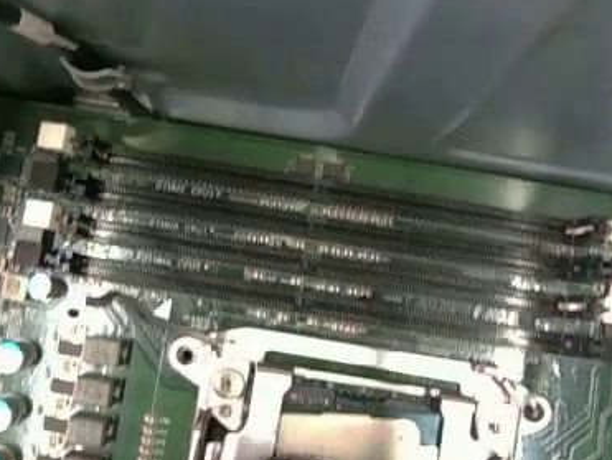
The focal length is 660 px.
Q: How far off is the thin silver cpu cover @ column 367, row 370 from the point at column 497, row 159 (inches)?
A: 2.6 inches or so.
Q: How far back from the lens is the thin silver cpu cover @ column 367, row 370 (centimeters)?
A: About 17.6 centimeters.
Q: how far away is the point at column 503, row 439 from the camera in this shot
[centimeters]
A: That's 17.4 centimeters.
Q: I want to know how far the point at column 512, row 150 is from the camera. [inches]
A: About 6.8 inches from the camera.
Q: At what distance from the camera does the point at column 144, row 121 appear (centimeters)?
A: Maybe 18.1 centimeters.
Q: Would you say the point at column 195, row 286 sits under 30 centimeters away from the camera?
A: Yes
